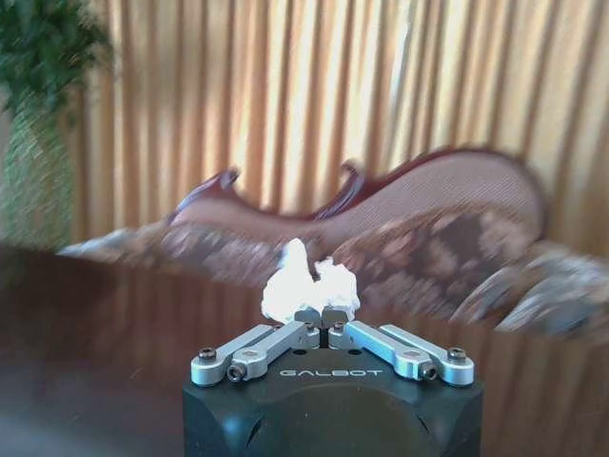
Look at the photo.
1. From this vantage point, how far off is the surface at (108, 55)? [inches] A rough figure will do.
80 inches
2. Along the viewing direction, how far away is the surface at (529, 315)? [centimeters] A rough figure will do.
83 centimeters
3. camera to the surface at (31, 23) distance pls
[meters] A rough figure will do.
1.64 meters
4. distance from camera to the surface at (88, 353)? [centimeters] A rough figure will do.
34 centimeters
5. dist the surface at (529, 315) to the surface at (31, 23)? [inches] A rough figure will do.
86 inches
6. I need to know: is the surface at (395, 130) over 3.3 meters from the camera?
No
